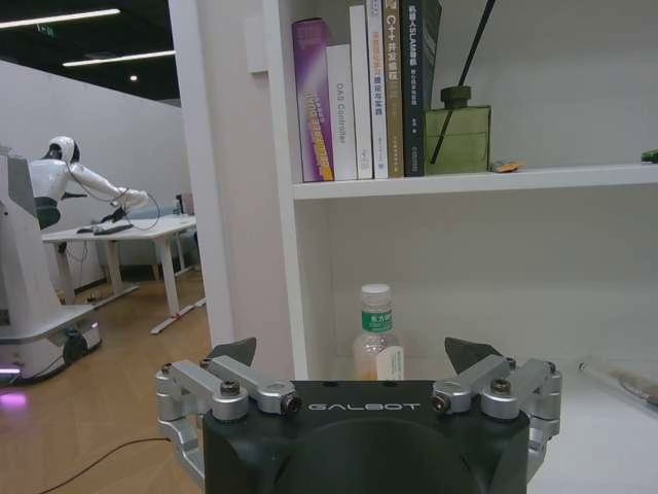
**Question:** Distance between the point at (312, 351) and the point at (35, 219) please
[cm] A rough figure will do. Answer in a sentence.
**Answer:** The vector from the point at (312, 351) to the point at (35, 219) has a length of 245 cm.

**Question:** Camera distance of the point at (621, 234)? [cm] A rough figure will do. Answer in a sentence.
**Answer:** The camera is separated from the point at (621, 234) by 67 cm.

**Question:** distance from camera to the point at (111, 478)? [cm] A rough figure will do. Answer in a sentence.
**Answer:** The scene depth at the point at (111, 478) is 156 cm.

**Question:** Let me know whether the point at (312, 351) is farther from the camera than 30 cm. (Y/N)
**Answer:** Y.

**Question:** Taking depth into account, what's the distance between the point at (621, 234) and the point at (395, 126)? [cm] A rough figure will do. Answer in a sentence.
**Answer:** The straight-line distance between the point at (621, 234) and the point at (395, 126) is 45 cm.

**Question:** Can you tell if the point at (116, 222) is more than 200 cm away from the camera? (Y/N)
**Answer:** Y.

